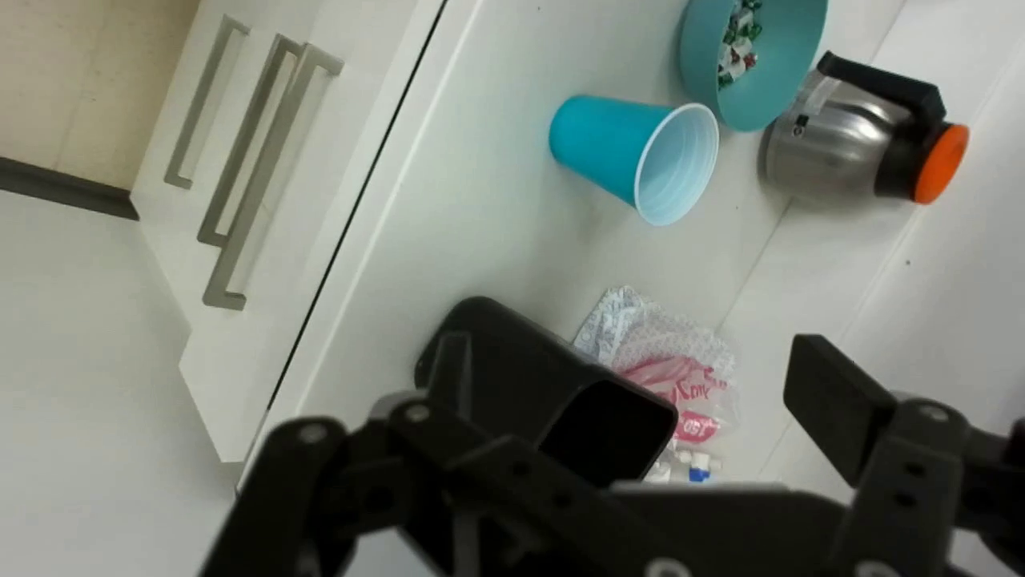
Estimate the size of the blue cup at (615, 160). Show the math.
Real size ≈ 13.5 cm
Edge pixels: (554, 156), (714, 167)
Size in the image = sqrt((714 - 554)^2 + (167 - 156)^2) = 160 px
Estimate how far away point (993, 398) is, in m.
0.684
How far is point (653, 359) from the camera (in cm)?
71.6
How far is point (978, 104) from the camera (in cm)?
75.4
